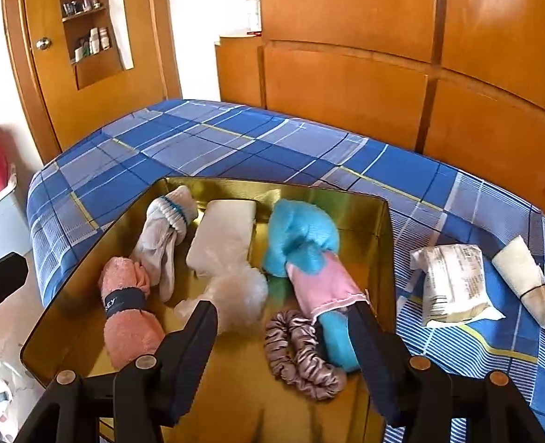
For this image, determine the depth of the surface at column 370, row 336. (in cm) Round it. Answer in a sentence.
From where the picture was taken, the surface at column 370, row 336 is about 9 cm away.

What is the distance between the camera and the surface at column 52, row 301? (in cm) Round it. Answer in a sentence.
The surface at column 52, row 301 lies at roughly 19 cm from the camera.

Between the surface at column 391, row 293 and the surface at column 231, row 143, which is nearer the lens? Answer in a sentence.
Between the surface at column 391, row 293 and the surface at column 231, row 143, the nearer to the camera turns out to be the surface at column 391, row 293.

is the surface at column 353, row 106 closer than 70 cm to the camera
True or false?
true

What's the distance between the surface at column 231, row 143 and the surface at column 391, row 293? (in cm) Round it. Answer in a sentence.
The segment joining the surface at column 231, row 143 and the surface at column 391, row 293 has a length of 40 cm.

